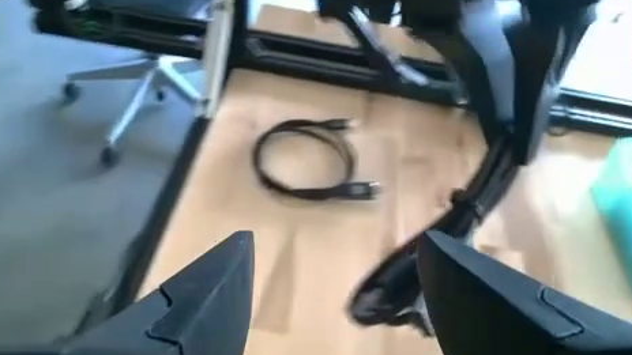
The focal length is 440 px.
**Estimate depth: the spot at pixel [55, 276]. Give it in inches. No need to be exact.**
approx. 49 inches

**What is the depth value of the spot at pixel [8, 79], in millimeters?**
approx. 1750 millimeters

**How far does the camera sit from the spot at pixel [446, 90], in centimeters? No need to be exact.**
approx. 61 centimeters

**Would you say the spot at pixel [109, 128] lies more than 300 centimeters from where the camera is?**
no

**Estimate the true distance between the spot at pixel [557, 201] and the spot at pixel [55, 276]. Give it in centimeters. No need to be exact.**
approx. 129 centimeters

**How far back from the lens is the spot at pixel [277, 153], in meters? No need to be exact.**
approx. 0.52 meters

